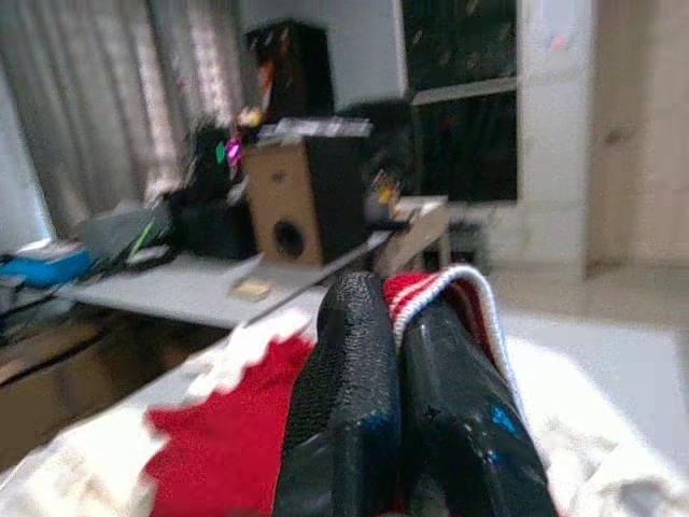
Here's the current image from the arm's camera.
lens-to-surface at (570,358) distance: 62.3 centimeters.
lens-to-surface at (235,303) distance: 93.2 centimeters.
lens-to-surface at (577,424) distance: 46.4 centimeters.
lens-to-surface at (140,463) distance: 47.5 centimeters.
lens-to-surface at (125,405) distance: 61.0 centimeters.
